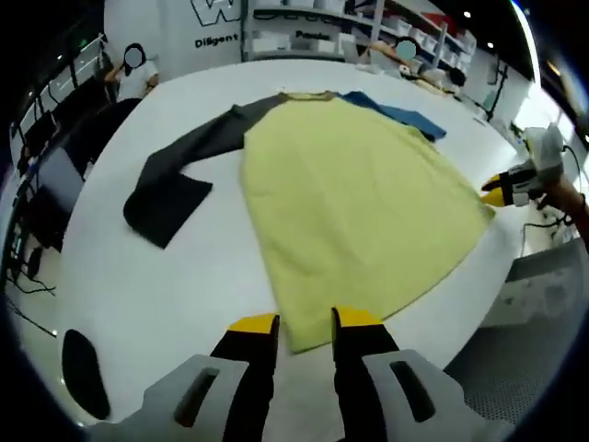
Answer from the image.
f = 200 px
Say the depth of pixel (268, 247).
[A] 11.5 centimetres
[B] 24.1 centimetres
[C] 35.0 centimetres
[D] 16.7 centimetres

D

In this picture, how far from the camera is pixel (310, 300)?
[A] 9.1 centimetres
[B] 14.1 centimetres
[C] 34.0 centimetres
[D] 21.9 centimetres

B

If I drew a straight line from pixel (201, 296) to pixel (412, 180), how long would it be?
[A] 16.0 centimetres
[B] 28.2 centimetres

B

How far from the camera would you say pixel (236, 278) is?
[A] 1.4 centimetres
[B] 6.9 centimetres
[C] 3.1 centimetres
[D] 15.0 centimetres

D

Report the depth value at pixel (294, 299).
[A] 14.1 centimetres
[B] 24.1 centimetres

A

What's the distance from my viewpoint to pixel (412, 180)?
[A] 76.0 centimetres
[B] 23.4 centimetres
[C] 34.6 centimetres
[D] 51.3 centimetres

B

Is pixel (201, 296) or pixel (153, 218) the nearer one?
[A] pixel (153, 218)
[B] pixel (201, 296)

B

